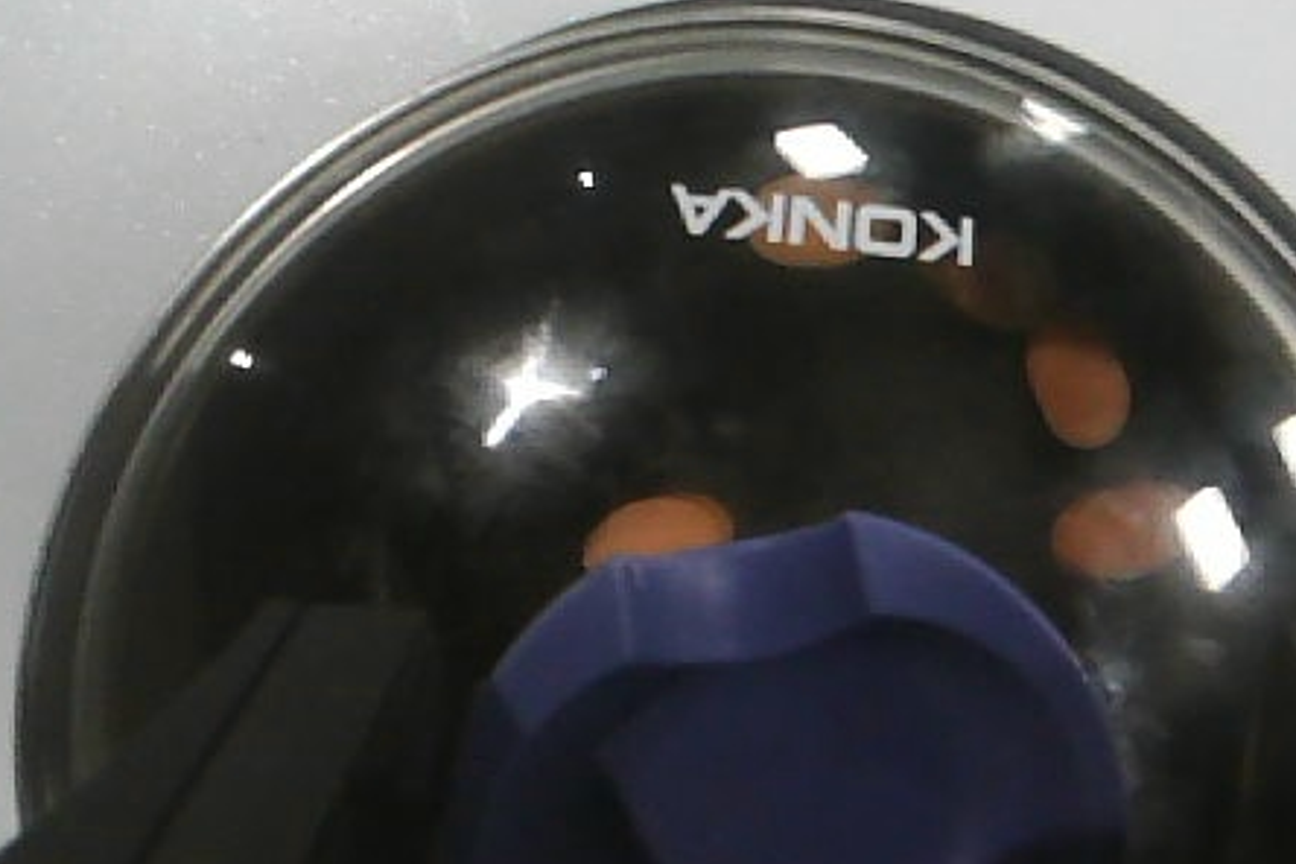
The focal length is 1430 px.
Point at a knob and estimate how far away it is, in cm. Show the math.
Location: (792, 836)
Endpoints: (443, 857), (1128, 811)
Size in pixels = sqrt((1128 - 443)^2 + (857 - 811)^2) = 687 px
Real size ≈ 4.5 cm
Distance from the camera = focal length * real size / size in pixels = 1430 * 4.5 / 687 = 9.4 cm
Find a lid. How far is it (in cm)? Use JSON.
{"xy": [792, 223], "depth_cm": 16.7}
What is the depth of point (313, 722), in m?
0.089
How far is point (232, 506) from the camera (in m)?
0.166
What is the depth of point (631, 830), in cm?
9.4
